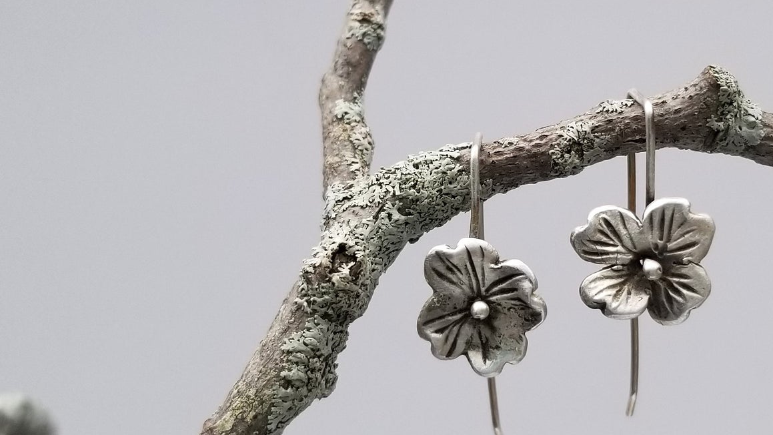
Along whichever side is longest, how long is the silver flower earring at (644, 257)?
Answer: ~2.9 centimeters.
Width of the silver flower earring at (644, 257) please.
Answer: ~1.2 centimeters.
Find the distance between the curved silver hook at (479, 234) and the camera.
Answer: ~17.2 centimeters.
